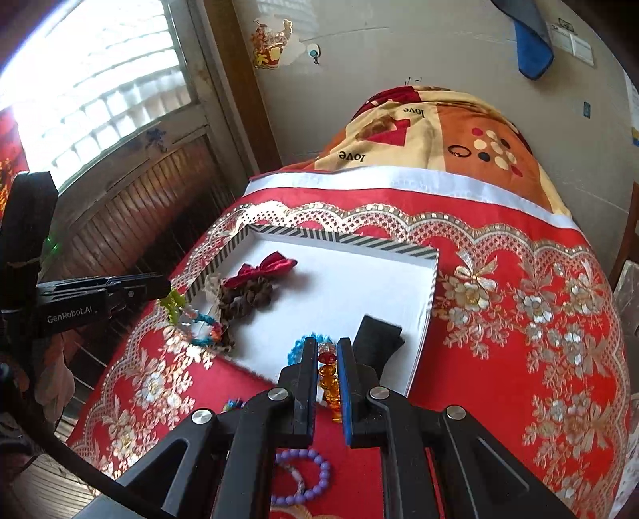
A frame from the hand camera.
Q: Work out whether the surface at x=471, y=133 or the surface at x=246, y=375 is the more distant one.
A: surface at x=471, y=133
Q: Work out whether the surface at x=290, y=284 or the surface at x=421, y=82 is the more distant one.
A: surface at x=421, y=82
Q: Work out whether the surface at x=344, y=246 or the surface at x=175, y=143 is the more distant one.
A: surface at x=175, y=143
